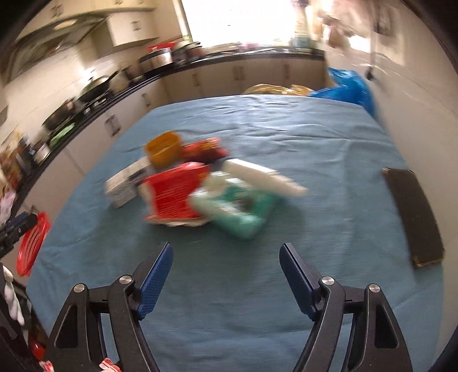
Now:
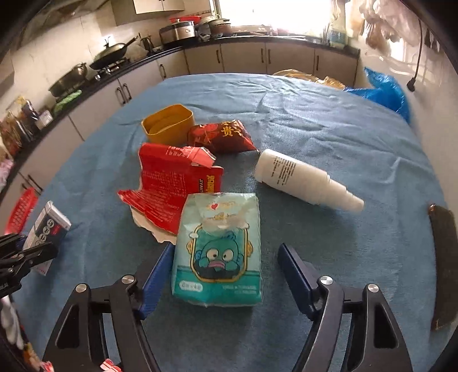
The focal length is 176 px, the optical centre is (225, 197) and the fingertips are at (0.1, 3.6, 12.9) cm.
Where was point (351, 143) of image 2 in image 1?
[304, 138]
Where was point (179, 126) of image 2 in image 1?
[172, 148]
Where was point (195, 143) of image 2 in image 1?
[186, 158]
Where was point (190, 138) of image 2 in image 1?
[181, 155]
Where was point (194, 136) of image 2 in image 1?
[184, 152]
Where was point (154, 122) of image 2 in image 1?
[153, 146]
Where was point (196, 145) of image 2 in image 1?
[187, 158]
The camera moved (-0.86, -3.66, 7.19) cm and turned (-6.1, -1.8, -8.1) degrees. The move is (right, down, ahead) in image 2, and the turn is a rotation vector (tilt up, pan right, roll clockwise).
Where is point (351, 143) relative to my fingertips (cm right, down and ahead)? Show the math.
Same point in image 1: (304, 138)
Lens distortion: too large to triangulate
Depth: about 18.2 cm
Right of the camera: about 16.7 cm
Down from the camera: about -7.2 cm
From the fingertips = (right, down, depth) - fingertips = (16.7, -7.2, 18.2) - (0.1, 3.6, 12.9) = (16.6, -10.8, 5.3) cm
Between the fingers? no
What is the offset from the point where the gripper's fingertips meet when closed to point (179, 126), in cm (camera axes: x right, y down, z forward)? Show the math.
Same point in image 1: (172, 148)
Lens distortion: small
Without the rotation = (172, 148) rotated by (6.1, 1.8, 8.1) degrees = (185, 121)
Disparity in x = 185 - 179 = 6 px, too small to triangulate
Depth: about 19.0 cm
Right of the camera: about -5.4 cm
Down from the camera: about -8.3 cm
From the fingertips = (right, down, depth) - fingertips = (-5.4, -8.3, 19.0) - (0.1, 3.6, 12.9) = (-5.5, -11.9, 6.1) cm
Between the fingers? no
